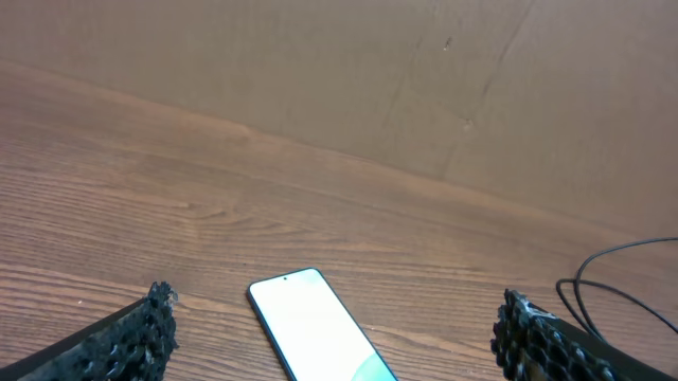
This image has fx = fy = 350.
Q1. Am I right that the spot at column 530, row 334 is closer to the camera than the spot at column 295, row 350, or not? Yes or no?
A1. Yes

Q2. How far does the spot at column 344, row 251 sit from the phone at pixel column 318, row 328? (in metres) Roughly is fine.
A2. ~0.12 meters

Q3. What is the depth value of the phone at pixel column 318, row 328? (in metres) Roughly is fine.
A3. ~0.29 meters

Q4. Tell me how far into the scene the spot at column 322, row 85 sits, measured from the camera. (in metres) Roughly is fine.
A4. ~0.58 meters

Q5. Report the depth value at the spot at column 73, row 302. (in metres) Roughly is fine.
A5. ~0.25 meters

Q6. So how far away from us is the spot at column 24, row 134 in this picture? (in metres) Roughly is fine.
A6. ~0.39 meters

